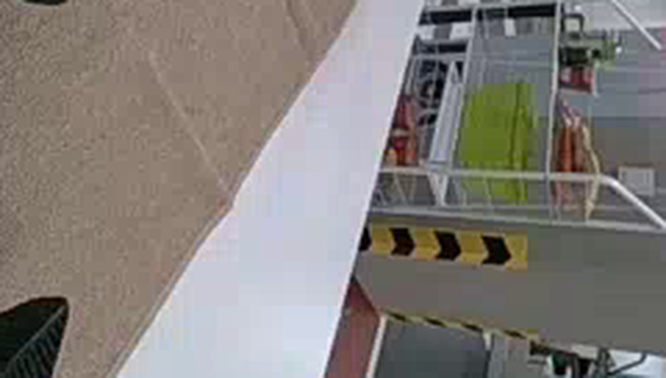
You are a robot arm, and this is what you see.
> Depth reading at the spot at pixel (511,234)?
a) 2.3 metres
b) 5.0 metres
a) 2.3 metres
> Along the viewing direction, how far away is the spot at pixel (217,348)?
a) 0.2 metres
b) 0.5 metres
b) 0.5 metres
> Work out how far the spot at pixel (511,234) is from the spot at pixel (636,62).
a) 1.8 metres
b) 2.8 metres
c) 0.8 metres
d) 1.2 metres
c) 0.8 metres
